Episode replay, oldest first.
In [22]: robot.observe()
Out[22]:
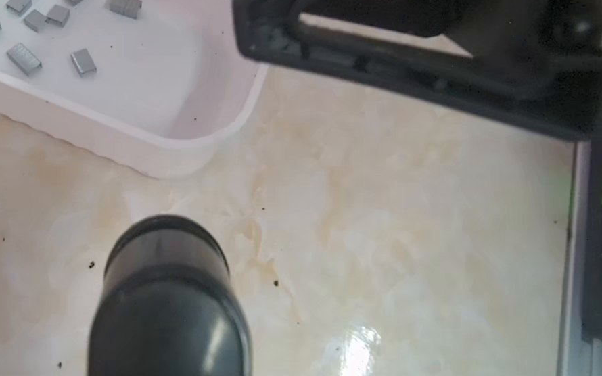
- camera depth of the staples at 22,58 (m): 0.281
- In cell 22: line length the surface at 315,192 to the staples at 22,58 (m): 0.230
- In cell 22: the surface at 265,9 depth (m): 0.104
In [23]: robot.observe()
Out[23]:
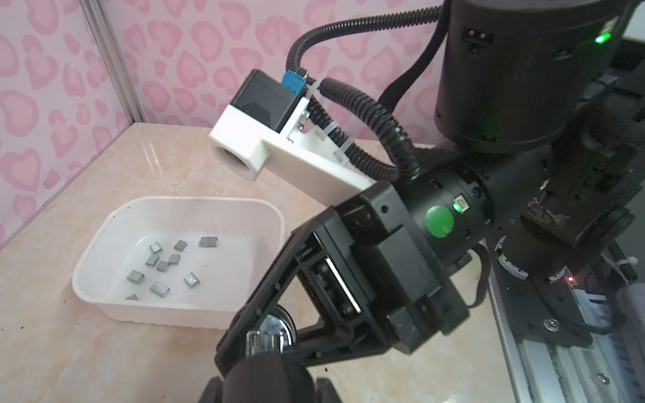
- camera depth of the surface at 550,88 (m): 0.137
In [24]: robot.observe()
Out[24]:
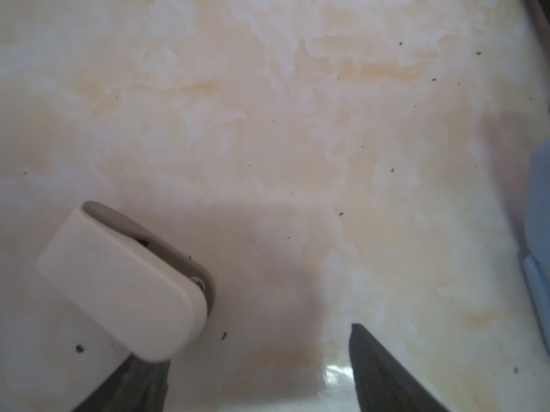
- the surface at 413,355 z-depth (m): 0.119
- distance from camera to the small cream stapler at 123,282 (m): 0.073
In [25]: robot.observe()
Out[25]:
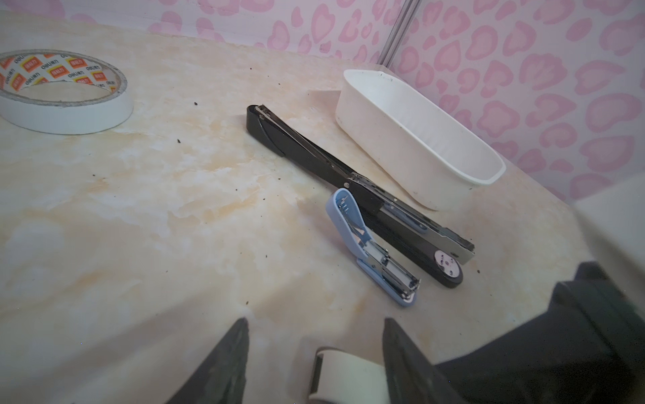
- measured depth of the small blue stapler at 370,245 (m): 0.206
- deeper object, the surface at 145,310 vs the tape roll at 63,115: tape roll at 63,115
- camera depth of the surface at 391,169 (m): 0.309
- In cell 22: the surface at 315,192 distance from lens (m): 0.341
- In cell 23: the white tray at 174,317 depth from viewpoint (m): 0.313
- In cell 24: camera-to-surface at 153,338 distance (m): 0.068
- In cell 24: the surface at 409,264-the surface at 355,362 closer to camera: surface at 355,362
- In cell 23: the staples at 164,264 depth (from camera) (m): 0.395
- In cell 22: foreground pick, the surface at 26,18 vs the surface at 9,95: surface at 9,95
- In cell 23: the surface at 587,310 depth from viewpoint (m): 0.394
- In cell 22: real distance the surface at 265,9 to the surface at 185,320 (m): 0.067
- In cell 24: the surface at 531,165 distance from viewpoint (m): 0.136
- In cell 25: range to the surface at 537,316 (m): 0.096
